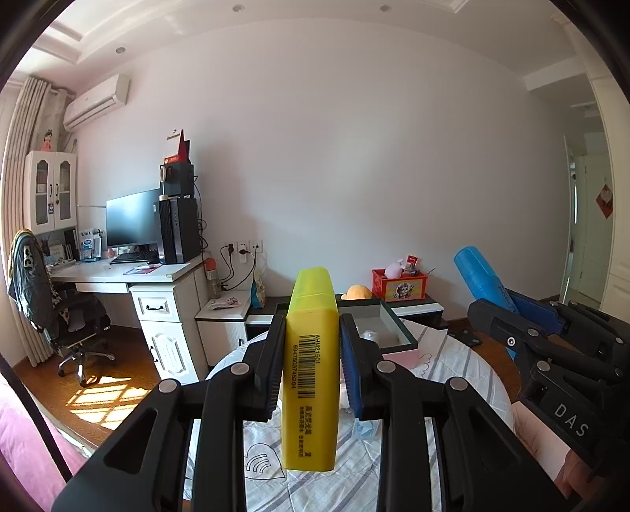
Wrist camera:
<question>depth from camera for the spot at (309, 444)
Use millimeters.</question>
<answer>80 mm</answer>
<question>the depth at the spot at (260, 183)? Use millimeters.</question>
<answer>1491 mm</answer>
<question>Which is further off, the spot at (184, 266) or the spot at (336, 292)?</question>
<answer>the spot at (336, 292)</answer>
